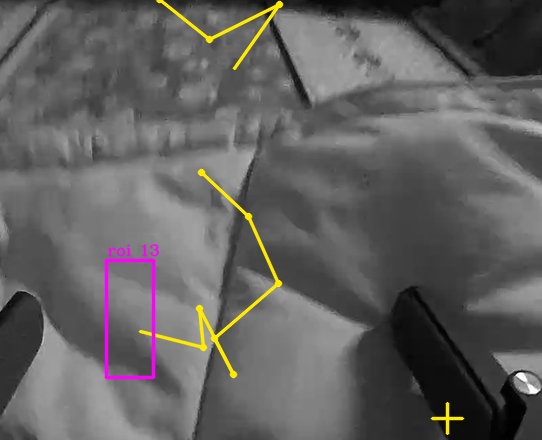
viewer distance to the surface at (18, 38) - 559 millimeters
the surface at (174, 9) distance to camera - 681 millimeters
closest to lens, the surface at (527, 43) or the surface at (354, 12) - the surface at (527, 43)
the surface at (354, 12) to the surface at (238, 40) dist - 314 millimeters
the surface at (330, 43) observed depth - 652 millimeters
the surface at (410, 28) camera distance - 756 millimeters
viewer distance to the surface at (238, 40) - 610 millimeters
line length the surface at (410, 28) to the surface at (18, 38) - 732 millimeters
